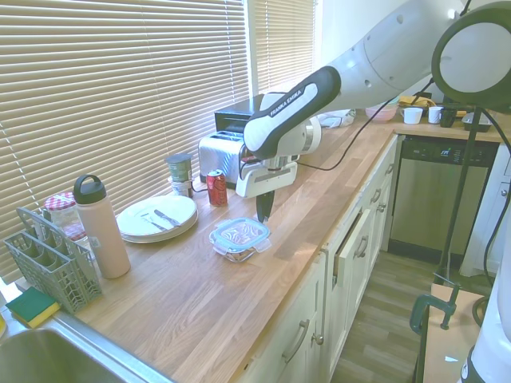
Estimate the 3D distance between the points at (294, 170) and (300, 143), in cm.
21.3
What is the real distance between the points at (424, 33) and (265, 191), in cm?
50.0
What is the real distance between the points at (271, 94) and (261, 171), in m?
0.182
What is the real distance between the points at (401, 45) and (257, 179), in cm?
43.7
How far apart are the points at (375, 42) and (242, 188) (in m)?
0.427
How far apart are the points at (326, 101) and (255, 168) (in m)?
0.292
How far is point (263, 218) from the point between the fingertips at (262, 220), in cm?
2.2
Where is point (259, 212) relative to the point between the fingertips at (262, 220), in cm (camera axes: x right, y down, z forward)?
-0.7, -2.4, -1.9
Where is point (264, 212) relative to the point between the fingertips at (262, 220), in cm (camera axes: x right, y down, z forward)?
0.6, -2.4, -2.6
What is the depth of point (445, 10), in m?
0.389
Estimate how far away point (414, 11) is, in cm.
40.6
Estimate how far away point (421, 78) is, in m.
0.462
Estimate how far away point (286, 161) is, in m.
0.793
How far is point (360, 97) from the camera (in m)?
0.503
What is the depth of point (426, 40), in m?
0.407
